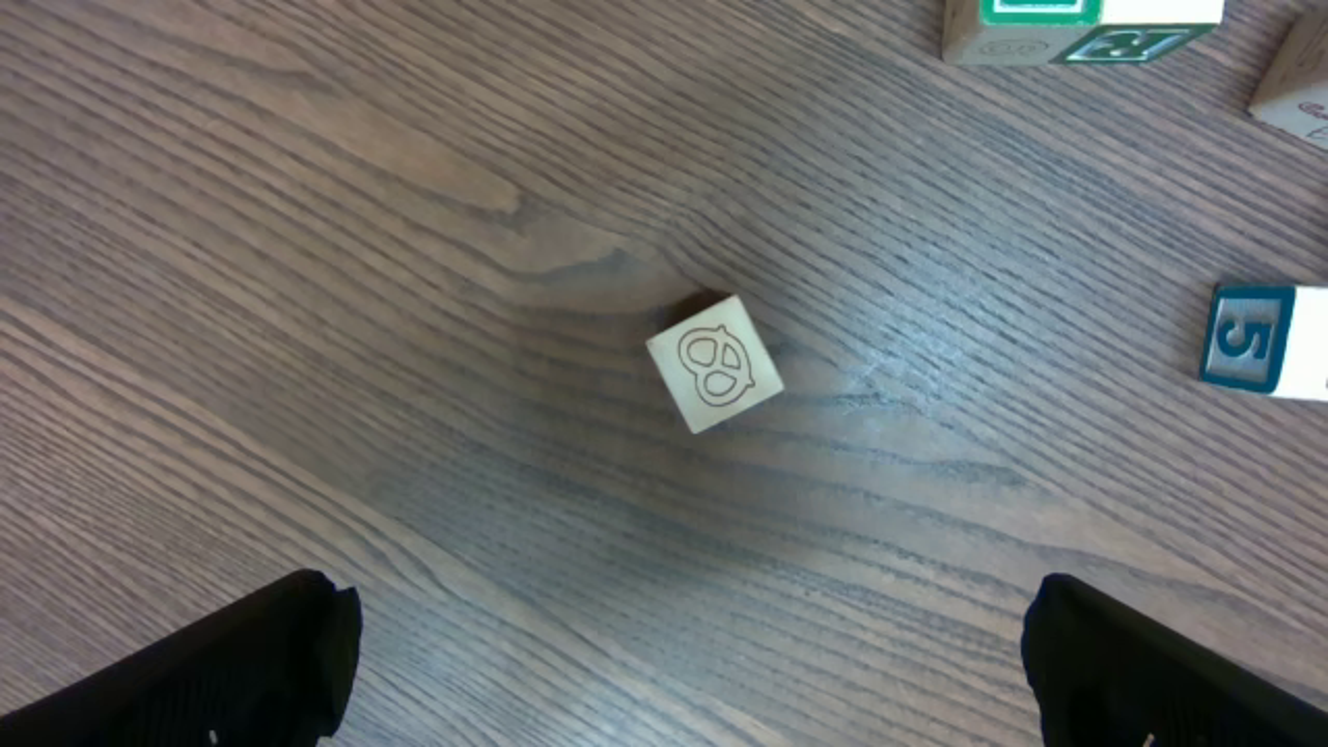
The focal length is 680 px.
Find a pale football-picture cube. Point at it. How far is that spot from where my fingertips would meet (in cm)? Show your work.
Where the fingertips would meet: at (659, 614), depth ≈ 9.5 cm
Pale football-picture cube: at (712, 360), depth ≈ 19.0 cm
Forward = object depth − fingertip depth = 19.0 − 9.5 = 9.5 cm
Right of the fingertips ≈ 1.4 cm
Down from the fingertips ≈ -3.8 cm
Distance = √(forward² + right² + down²) = √(9.5² + 1.4² + (-3.8)²) = 10.3 cm
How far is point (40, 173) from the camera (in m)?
0.234
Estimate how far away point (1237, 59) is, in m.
0.198
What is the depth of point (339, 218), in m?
0.227
